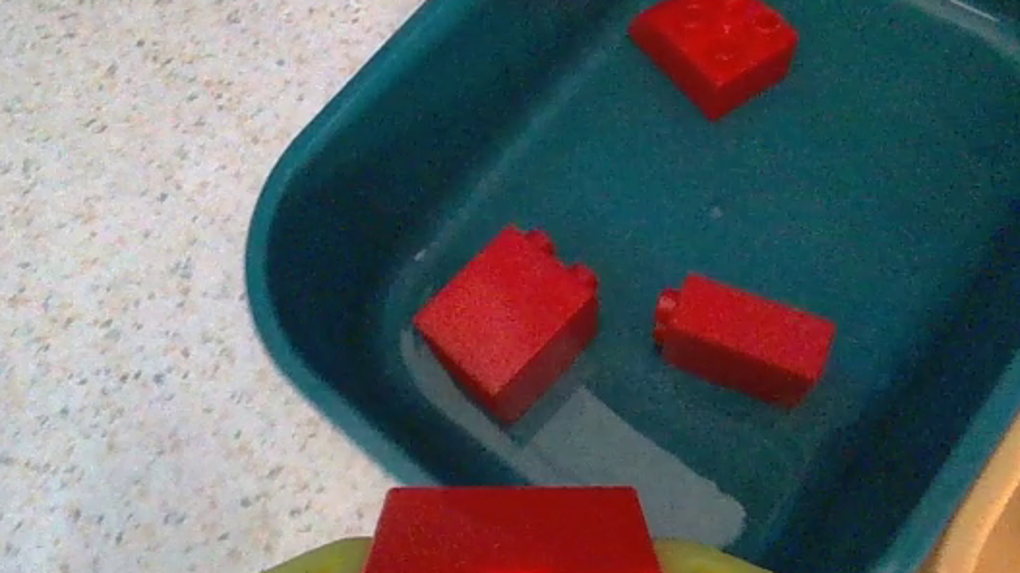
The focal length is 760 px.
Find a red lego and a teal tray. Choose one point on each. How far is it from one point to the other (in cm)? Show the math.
Red lego: pixel (719, 41), depth ≈ 24.1 cm
Teal tray: pixel (920, 190), depth ≈ 23.0 cm
Difference in the image plane ≈ 7.7 cm
Depth difference = 24.1 - 23.0 = 1.1 cm
Total distance = √(difference in the image plane² + depth difference²) = √(7.7² + 1.1²) = 7.8 cm
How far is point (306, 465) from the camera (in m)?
0.227
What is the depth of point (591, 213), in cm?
24.3
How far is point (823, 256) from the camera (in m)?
0.227
